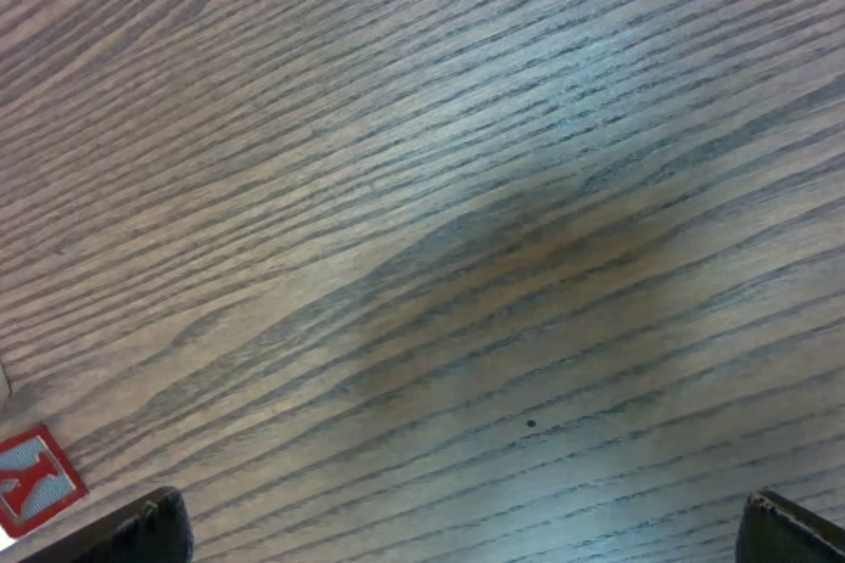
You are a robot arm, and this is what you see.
Counting only the direction the gripper points, the red-bordered block is ahead of the jaw tips by 70 millimeters.
Measured against the claw, the red-bordered block lies left.
